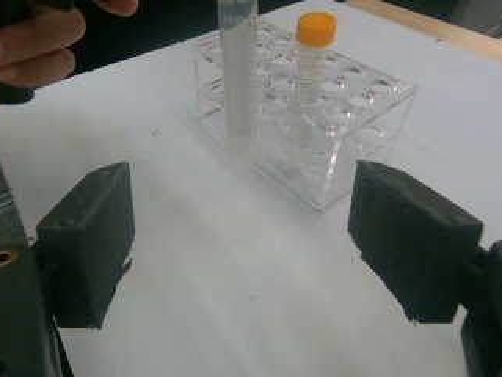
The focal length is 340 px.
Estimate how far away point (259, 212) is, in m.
0.25
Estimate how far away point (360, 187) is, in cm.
9.6
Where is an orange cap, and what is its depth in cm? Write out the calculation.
Position in the image: (316, 27)
Opposite edges: (297, 29), (334, 29)
Size in the image = 334 - 297 = 37 px
Real size ~ 2.0 cm
Depth = focal length * real size / size in the image = 340 * 2.0 / 37 = 18.4 cm
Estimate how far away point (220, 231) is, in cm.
24.3
